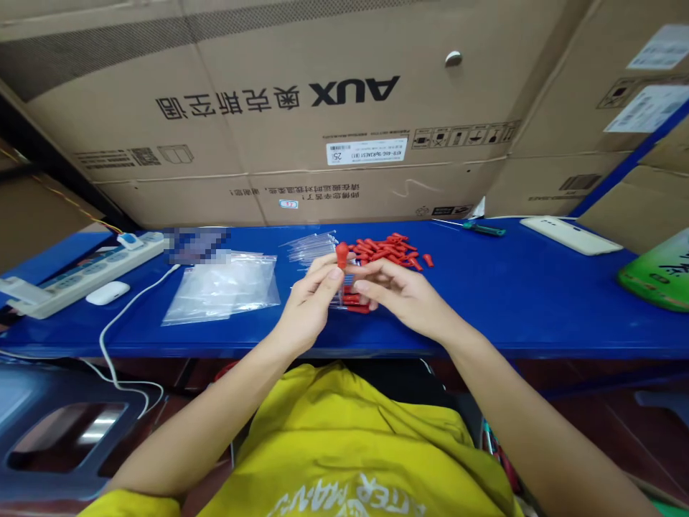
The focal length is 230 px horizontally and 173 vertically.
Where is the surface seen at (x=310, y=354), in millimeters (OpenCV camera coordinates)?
(-66, 246, 434)

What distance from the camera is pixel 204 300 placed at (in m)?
0.36

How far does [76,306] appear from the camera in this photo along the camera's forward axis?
384mm

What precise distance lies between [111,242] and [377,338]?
2.419ft

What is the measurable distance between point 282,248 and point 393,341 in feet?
1.09

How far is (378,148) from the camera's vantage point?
1.427 feet

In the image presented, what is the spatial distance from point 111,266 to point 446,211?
0.75m

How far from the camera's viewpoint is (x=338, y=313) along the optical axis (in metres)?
0.46

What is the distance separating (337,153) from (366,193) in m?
0.13

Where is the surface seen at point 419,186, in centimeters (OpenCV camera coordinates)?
(15.9, -20.5, 51.9)

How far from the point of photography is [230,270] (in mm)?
419

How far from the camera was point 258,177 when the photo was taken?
472 mm

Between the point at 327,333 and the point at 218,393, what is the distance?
23.5cm

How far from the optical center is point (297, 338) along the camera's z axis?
242 millimetres

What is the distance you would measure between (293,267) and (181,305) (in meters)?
0.21

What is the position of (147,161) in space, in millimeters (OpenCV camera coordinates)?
(-396, -257, 425)

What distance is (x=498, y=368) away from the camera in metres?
0.24

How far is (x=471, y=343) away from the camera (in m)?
0.25
